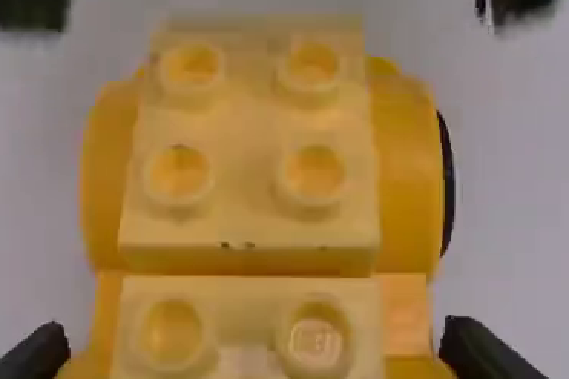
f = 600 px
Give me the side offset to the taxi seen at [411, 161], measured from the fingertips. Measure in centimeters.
2.2 right

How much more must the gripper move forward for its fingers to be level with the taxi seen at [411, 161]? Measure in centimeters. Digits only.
0.6

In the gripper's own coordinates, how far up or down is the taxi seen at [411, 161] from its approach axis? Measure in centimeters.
3.1 up

